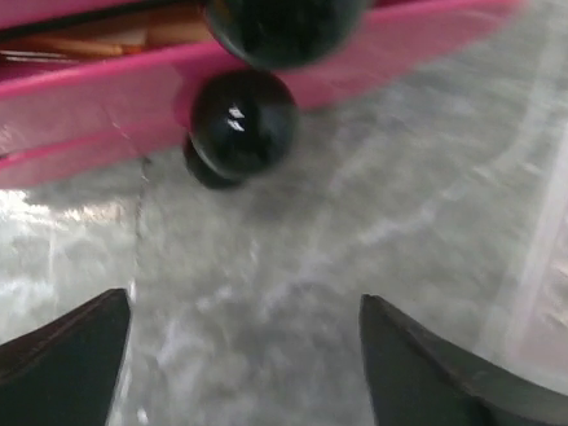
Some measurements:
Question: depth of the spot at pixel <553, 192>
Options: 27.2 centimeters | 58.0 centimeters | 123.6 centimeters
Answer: 27.2 centimeters

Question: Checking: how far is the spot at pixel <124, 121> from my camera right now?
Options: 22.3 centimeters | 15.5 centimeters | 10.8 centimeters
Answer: 15.5 centimeters

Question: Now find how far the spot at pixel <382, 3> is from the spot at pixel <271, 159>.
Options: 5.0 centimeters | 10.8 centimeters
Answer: 5.0 centimeters

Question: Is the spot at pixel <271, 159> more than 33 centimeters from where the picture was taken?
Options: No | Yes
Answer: No

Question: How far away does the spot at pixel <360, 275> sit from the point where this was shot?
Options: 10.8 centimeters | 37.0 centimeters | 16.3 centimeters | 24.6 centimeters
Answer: 24.6 centimeters

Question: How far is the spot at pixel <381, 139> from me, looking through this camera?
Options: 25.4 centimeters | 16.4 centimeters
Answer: 25.4 centimeters

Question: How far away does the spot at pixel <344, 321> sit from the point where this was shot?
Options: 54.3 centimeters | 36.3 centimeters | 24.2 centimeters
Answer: 24.2 centimeters

